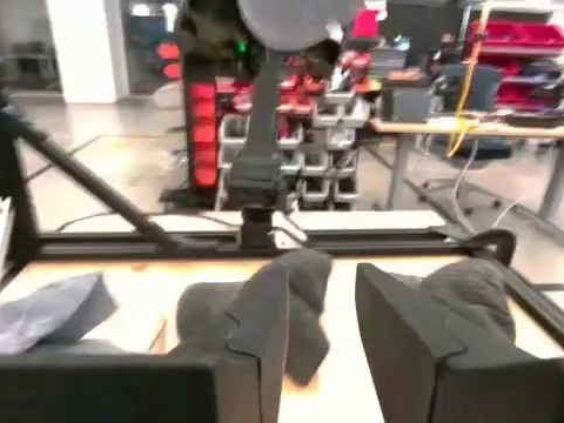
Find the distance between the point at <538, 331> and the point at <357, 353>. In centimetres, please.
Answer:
around 23.9 cm
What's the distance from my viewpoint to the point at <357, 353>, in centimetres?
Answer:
around 43.0 cm
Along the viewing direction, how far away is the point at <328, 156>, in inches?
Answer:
around 67.2 in
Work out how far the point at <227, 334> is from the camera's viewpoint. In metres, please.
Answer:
around 0.064 m
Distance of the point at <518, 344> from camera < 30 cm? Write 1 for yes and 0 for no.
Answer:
0
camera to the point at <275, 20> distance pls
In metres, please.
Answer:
around 0.279 m
